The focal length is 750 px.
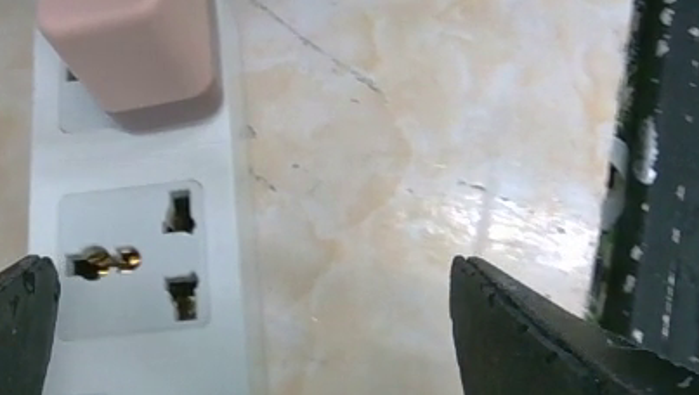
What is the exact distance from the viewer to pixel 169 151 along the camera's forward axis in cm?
17.0

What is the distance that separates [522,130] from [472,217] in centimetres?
2.8

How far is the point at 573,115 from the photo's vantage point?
8.14 inches

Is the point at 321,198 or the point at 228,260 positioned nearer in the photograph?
the point at 228,260

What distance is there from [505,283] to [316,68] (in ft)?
0.33

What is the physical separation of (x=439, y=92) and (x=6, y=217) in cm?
12.4

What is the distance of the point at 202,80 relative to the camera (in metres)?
0.16

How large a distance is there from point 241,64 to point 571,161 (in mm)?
92

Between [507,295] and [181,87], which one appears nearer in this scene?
[507,295]

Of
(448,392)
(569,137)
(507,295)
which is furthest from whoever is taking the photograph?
(569,137)

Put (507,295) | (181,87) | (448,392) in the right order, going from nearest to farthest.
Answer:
(507,295)
(181,87)
(448,392)

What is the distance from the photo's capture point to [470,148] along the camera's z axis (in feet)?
0.67

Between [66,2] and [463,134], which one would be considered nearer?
[66,2]

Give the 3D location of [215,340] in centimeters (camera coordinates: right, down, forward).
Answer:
(-2.9, 3.0, 15.7)

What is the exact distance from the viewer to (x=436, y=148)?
204mm

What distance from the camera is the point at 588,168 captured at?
20.2 cm

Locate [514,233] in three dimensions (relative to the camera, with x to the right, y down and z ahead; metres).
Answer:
(0.041, 0.009, 0.196)

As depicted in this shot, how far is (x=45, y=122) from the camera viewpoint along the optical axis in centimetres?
17.3

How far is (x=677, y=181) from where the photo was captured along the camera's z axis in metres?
0.20

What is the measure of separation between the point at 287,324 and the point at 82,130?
69 mm

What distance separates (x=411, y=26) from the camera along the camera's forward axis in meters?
0.21

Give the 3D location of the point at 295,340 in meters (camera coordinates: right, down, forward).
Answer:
(-0.014, 0.036, 0.187)

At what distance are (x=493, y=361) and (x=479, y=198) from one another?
77 mm
